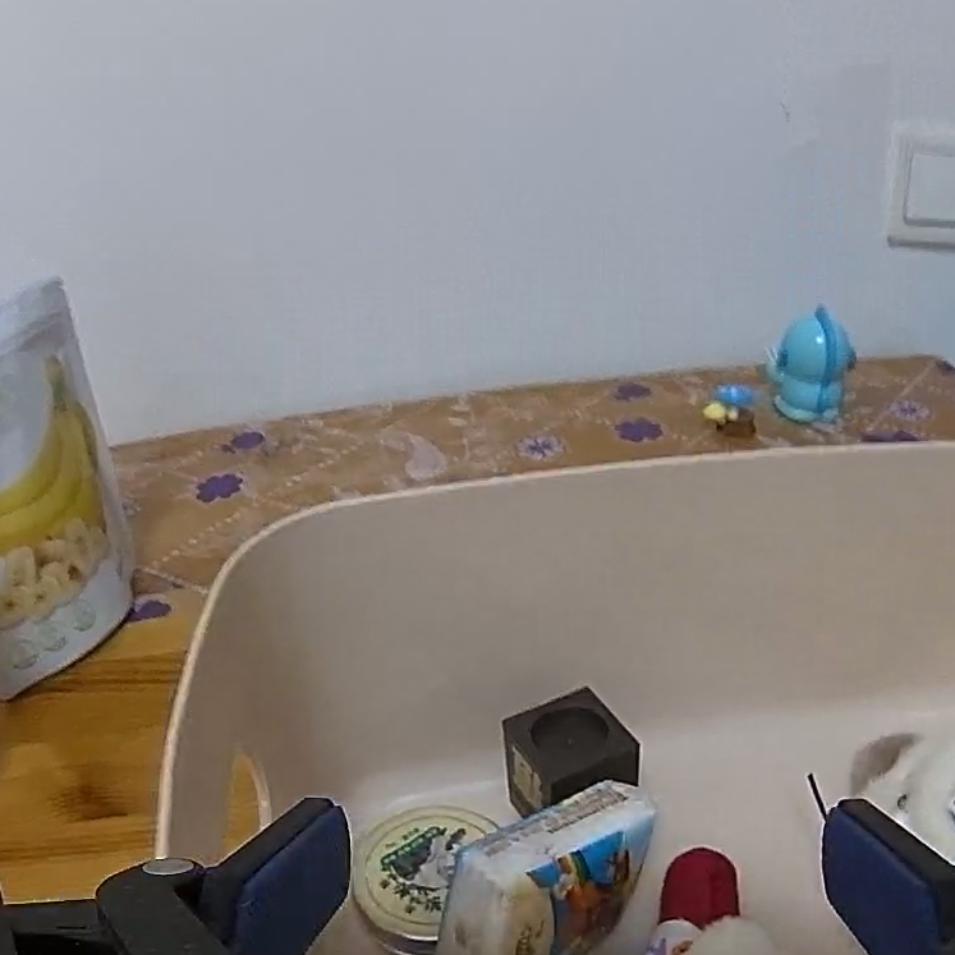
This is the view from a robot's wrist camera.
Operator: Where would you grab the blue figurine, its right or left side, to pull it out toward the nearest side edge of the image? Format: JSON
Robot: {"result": "right"}
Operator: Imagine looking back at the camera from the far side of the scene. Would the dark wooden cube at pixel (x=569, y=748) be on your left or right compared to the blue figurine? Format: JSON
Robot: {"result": "right"}
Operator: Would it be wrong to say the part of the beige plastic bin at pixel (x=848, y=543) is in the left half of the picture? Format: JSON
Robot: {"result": "yes"}
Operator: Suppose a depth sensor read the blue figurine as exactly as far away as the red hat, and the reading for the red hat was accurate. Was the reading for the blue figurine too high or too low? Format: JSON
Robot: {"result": "too low"}
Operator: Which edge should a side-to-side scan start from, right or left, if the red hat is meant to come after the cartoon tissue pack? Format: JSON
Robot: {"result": "left"}
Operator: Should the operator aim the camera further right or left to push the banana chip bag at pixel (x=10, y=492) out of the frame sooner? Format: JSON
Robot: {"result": "right"}
